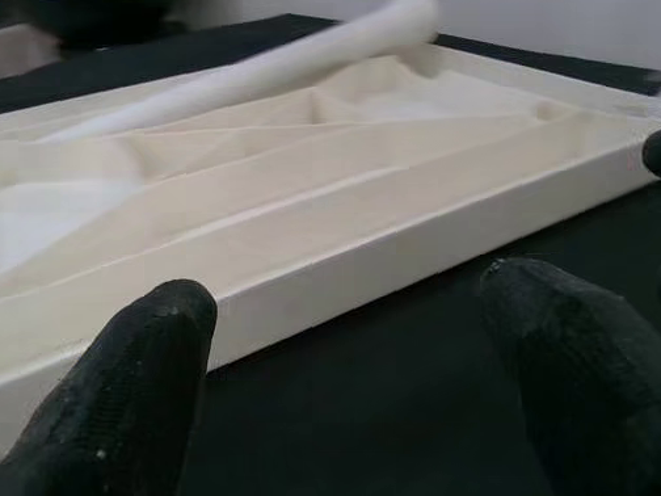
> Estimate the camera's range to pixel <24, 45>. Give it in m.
0.921 m
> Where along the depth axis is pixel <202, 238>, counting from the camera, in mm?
197 mm
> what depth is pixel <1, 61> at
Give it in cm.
91.2 cm
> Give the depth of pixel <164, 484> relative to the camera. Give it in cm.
7.2 cm
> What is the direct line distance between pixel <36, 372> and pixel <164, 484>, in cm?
9.7 cm
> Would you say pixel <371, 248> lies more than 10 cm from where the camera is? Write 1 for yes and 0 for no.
1
